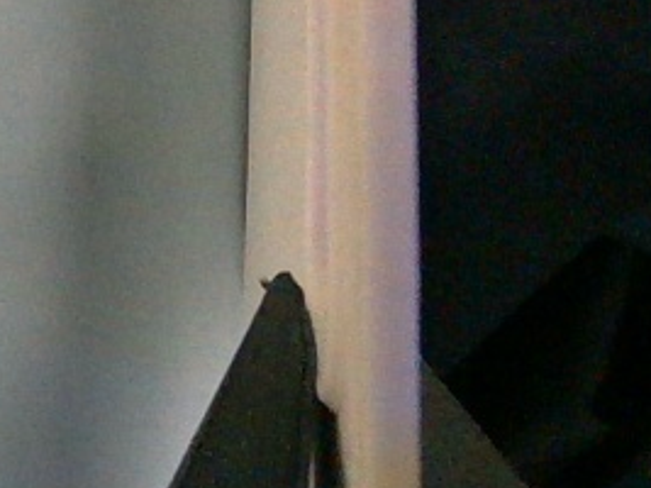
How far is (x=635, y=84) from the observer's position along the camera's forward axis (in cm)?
22.7

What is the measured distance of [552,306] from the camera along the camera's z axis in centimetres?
22.4

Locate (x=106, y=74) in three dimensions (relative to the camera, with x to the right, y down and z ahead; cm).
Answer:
(-6.1, -4.7, 26.4)

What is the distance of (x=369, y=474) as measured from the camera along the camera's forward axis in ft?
0.24

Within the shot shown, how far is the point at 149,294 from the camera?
26.9 cm

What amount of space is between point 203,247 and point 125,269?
2.2cm

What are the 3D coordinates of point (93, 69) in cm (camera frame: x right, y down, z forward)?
(-6.5, -4.8, 26.4)

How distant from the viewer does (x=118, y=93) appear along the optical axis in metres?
0.27

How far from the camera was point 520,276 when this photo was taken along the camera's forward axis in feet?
0.74

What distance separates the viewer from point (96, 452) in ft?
0.89

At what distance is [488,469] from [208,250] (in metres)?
0.20

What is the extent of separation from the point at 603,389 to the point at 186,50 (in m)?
0.14

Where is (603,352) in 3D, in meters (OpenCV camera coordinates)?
(0.058, 0.022, 0.219)

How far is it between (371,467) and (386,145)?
0.075ft

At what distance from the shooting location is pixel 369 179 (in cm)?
6.9

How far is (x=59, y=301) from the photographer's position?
26.6 cm

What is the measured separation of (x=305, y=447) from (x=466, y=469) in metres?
0.01
